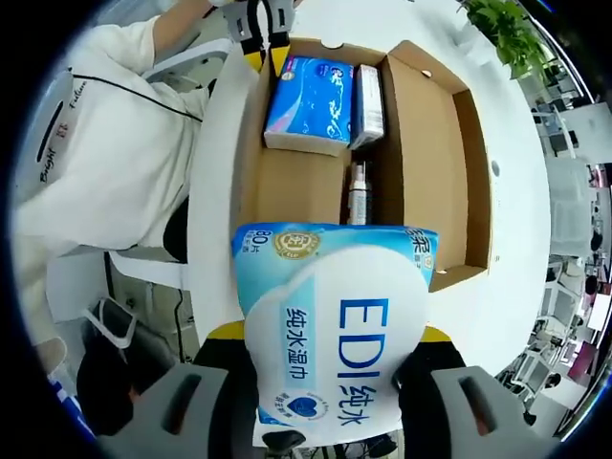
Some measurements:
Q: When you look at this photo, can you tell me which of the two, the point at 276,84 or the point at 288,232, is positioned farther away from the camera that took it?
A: point at 276,84
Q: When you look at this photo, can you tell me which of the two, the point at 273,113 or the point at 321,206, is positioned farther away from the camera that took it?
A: point at 321,206
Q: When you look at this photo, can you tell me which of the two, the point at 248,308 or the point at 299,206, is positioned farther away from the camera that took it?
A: point at 299,206
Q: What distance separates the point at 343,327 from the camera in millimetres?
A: 64
